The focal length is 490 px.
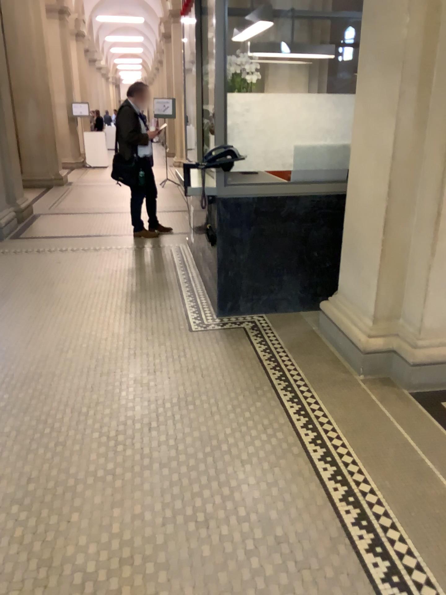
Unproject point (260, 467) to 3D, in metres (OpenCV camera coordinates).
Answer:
(0.16, 0.75, 2.16)

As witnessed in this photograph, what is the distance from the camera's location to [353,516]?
6.17 ft

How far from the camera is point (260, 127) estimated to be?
3.39 metres

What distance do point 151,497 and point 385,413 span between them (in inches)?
50.0

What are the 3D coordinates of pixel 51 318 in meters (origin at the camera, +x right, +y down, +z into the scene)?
(-1.32, 0.17, 3.75)

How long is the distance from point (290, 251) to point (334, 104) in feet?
3.50

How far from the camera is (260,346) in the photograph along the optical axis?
10.9ft

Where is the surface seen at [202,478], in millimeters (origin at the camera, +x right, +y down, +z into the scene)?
(-93, 777, 2086)

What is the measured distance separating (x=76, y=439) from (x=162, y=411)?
0.45 m

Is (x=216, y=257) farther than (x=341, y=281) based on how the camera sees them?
Yes

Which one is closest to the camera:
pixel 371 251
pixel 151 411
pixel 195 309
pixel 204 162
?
pixel 151 411

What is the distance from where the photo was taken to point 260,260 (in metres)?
3.68

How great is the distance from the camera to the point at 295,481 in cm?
207

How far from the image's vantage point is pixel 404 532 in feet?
5.93

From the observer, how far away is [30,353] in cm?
320

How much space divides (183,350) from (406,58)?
6.91ft

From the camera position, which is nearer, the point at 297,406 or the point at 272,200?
the point at 297,406

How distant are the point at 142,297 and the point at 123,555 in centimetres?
262

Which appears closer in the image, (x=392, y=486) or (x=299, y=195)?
(x=392, y=486)

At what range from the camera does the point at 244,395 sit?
272 centimetres

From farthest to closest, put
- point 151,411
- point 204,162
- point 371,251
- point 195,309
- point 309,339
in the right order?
point 195,309 → point 309,339 → point 204,162 → point 371,251 → point 151,411

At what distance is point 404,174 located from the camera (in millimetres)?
2646

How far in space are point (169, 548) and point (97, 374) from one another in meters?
1.38
